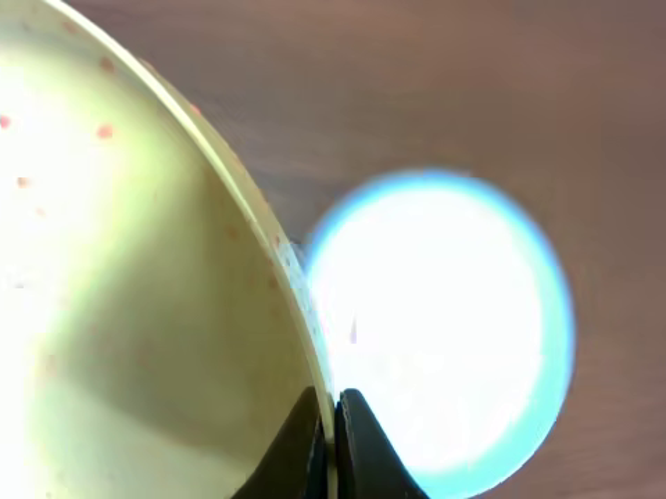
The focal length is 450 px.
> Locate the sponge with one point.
can't see any sponge
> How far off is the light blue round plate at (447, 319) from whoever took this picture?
29.4 cm
